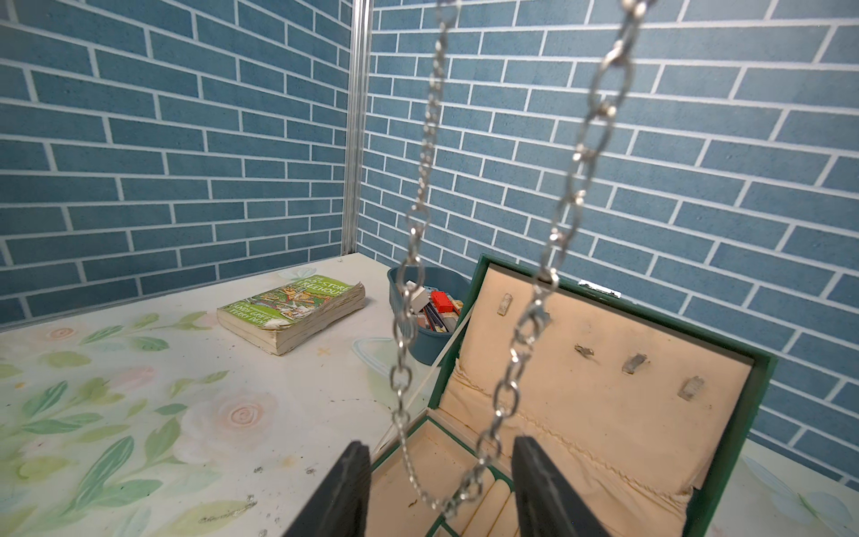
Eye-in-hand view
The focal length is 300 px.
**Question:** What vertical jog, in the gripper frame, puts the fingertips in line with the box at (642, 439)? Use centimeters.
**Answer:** Down 13.9cm.

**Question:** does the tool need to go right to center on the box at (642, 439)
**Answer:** yes

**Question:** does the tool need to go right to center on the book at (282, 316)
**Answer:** no

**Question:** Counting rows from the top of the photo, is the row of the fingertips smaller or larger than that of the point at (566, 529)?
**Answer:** Smaller.

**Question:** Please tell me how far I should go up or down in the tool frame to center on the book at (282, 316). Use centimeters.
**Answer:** Down 16.9cm.

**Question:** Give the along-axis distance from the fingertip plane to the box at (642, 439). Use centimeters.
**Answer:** Approx. 11.0cm.

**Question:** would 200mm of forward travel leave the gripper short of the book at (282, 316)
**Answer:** yes

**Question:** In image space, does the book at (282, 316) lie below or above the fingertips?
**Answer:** Above.

